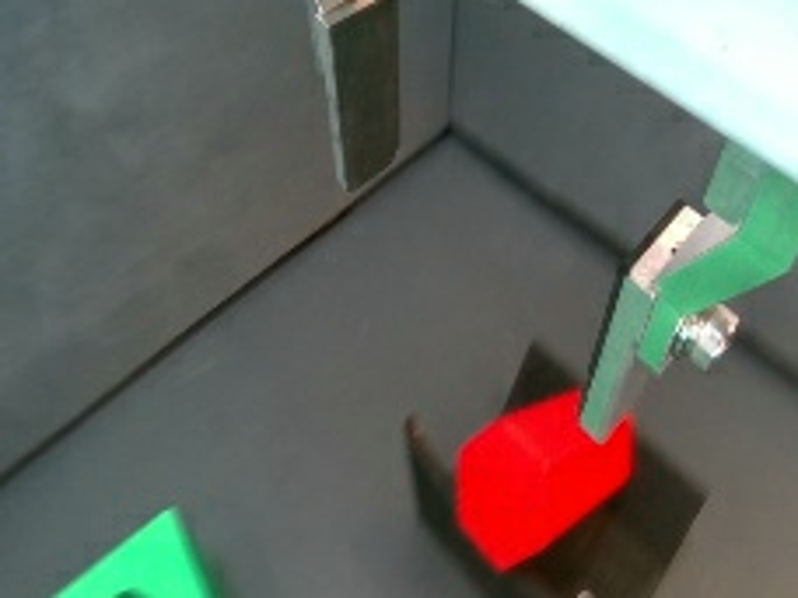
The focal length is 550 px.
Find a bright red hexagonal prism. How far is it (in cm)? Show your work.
Position in the image: (523, 480)
Endpoints: (504, 417), (580, 518)
Span in pixels = sqrt((580 - 504)^2 + (518 - 417)^2) = 126 px
Actual span ≈ 5.3 cm
Depth = focal length * actual span / span in pixels = 550 * 5.3 / 126 = 23.1 cm
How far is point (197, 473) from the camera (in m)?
0.358
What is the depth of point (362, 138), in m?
0.150
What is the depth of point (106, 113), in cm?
38.4
